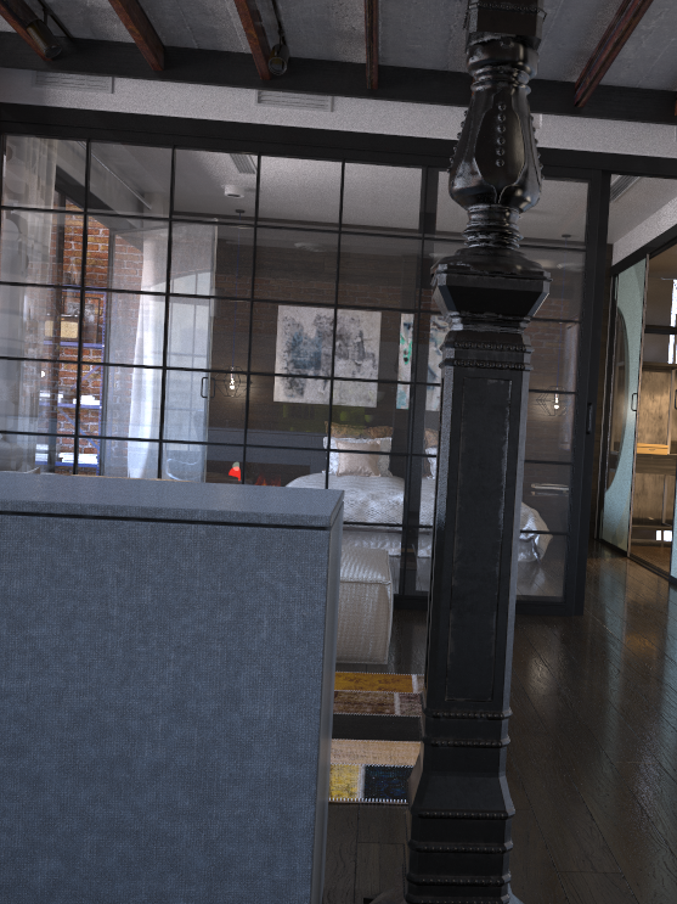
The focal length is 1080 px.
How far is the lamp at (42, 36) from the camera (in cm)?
476.9
